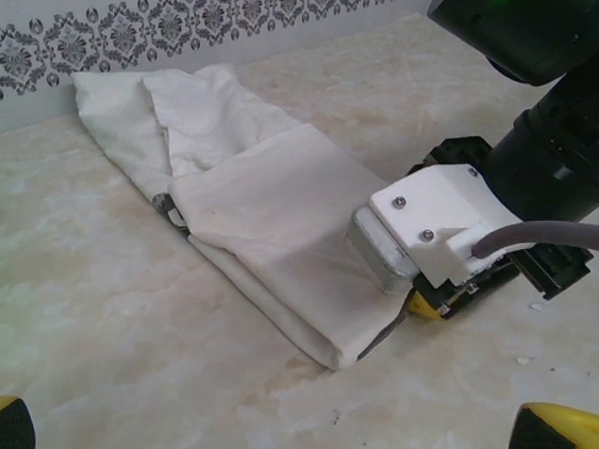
At what distance from the camera does pixel (378,372) appear? -> Around 11.6 in.
Of the two, pixel (595,198) and pixel (25,361), which is closest to the camera? -> Pixel (595,198), by the look of it.
What depth would a depth sensor at the camera report for pixel (190,362)? -> Maybe 11.5 in.
Let me know the depth of pixel (430,92). -> I'd estimate 24.0 in.
which one closer to camera, pixel (226,204) or pixel (518,153)? -> That would be pixel (518,153).
